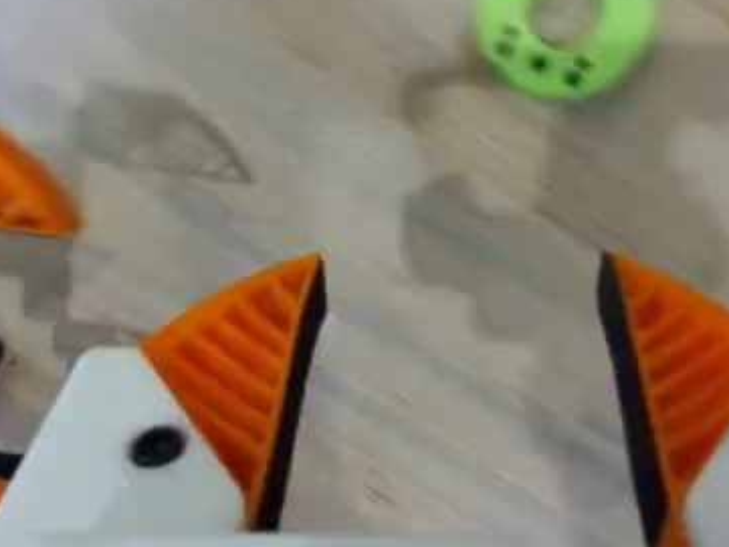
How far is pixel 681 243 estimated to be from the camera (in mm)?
391

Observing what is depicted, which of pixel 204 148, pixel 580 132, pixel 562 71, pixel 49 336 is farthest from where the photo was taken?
pixel 49 336

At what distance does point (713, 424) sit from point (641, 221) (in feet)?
1.012

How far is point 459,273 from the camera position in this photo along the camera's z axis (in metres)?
0.419

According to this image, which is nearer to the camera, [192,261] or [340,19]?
[340,19]

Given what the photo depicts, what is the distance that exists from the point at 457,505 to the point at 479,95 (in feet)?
0.808

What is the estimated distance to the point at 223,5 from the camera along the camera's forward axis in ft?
1.339

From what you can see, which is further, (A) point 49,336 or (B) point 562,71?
(A) point 49,336

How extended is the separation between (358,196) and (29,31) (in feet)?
0.668

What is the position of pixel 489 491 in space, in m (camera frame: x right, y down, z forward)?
(0.077, 0.133, 0.447)

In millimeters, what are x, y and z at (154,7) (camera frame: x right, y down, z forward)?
(-113, -146, 415)

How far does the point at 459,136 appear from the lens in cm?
40.1

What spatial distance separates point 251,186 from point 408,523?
22.7 cm

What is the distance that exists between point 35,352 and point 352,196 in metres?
0.222

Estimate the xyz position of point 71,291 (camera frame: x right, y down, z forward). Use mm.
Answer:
(-173, 11, 466)

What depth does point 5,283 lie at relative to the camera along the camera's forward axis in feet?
1.550

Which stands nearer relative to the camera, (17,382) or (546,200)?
(546,200)

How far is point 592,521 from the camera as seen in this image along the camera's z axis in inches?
17.28

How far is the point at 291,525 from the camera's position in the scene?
0.477 m

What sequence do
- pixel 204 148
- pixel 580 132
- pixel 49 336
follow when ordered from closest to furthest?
pixel 580 132 → pixel 204 148 → pixel 49 336

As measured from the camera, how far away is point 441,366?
1.423 ft

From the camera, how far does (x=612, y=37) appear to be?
35.5 cm

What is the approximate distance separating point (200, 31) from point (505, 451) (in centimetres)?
29.6
